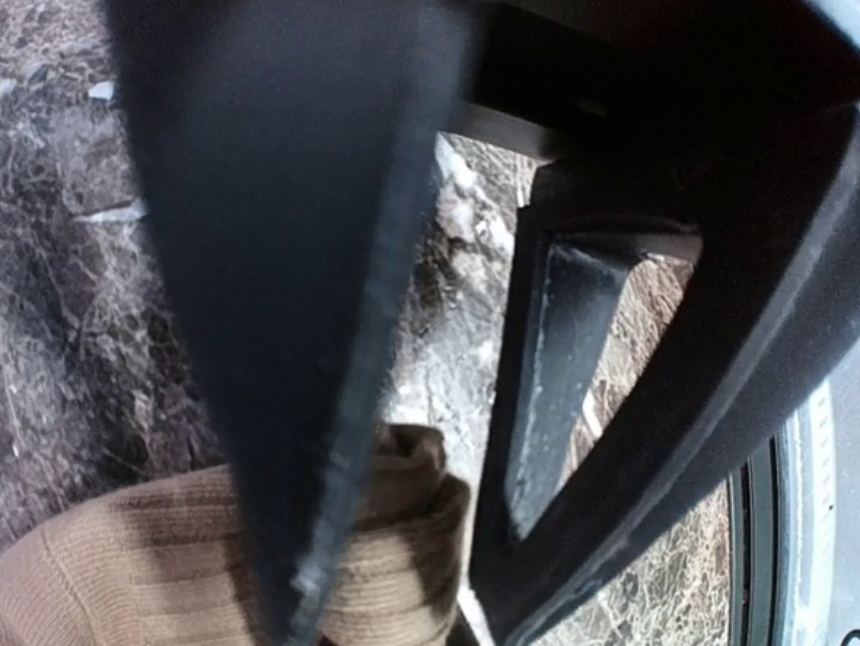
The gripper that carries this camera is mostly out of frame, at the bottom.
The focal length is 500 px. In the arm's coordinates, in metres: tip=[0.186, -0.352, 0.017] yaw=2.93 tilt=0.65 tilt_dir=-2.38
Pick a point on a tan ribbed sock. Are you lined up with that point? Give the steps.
Tan ribbed sock: pixel (124, 600)
Spot straight below the gripper: (397, 615)
Offset right in the image ≈ -0.054 m
Offset up in the image ≈ 0.007 m
Image right, in the arm's axes = (cos(yaw), sin(yaw)) = (cos(2.93), sin(2.93)) = (-0.978, 0.210)
Image up, in the arm's axes = (-sin(yaw), cos(yaw)) = (-0.210, -0.978)
Move = offset right · image right + offset up · image up = -0.054 · (-0.978, 0.210) + 0.007 · (-0.210, -0.978) = (0.051, -0.018) m
Goal = tip + move = (0.186, -0.352) + (0.051, -0.018) = (0.237, -0.370) m
Length of the move = √(0.051² + (-0.018)²) = 0.054 m
Lined up (within 0.02 m)? 0.054 ≥ 0.02, so no
